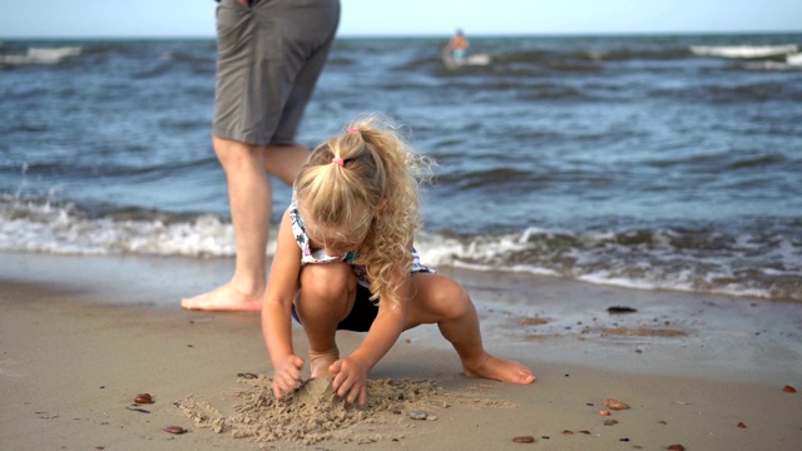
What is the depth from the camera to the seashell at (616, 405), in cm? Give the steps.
Edges: (603, 401), (629, 408)
Actual span across the view ≈ 7.5 cm
Span in pixels = √((629 − 603)² + (408 − 401)²) = 27 px
Focal length ≈ 960 px
Distance = focal length × actual span / span in pixels = 960 × 7.5 / 27 = 266.7 cm
